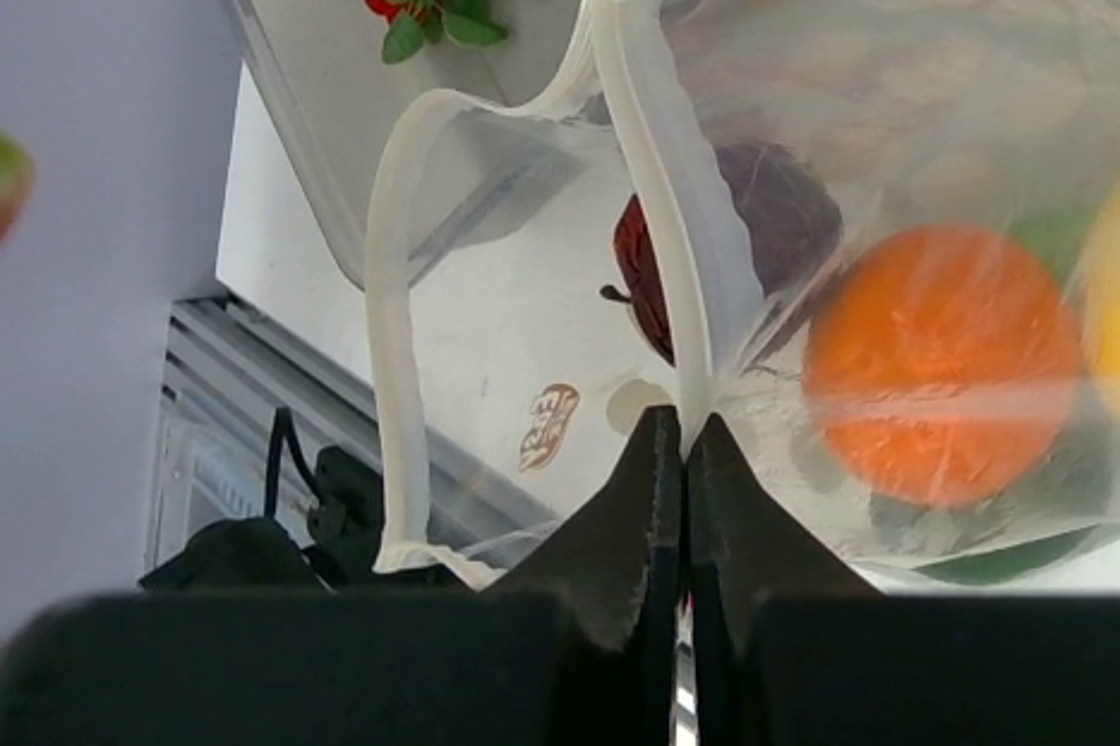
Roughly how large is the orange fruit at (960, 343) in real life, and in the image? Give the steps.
Real size ~ 8.1 cm
Opposite edges: (859, 476), (1029, 255)
Apparent size = sqrt((1029 - 859)**2 + (476 - 255)**2) = 279 px
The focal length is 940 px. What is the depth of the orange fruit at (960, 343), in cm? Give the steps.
Depth = focal length * real size / apparent size = 940 * 8.1 / 279 = 27.3 cm
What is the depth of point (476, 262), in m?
0.511
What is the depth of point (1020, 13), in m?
0.321
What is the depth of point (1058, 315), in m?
0.268
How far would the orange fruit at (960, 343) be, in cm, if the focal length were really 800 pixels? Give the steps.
Depth = focal length * real size / apparent size = 800 * 8.1 / 279 = 23.2 cm
